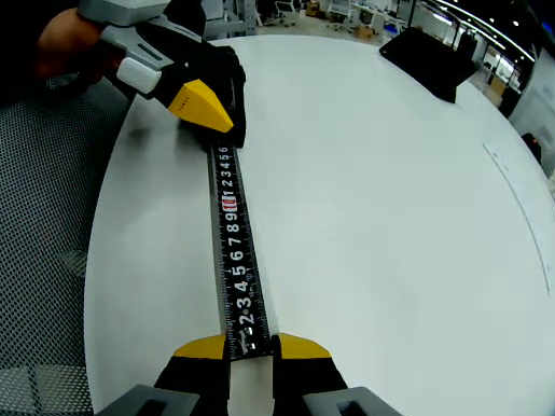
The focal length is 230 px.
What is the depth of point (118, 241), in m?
0.157
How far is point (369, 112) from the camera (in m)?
0.224
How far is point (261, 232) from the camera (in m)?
0.157
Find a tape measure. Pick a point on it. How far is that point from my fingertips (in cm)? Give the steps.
Where the fingertips would meet: pixel (259, 325), depth ~ 12.5 cm
Tape measure: pixel (241, 299), depth ~ 11.8 cm
Forward = object depth - fingertip depth = 11.8 - 12.5 = -0.7 cm
Right of the fingertips ~ -1.0 cm
Down from the fingertips ~ -2.0 cm
Total distance = sqrt(forward**2 + right**2 + down**2) = sqrt((-0.7)**2 + (-1.0)**2 + (-2.0)**2) = 2.3 cm
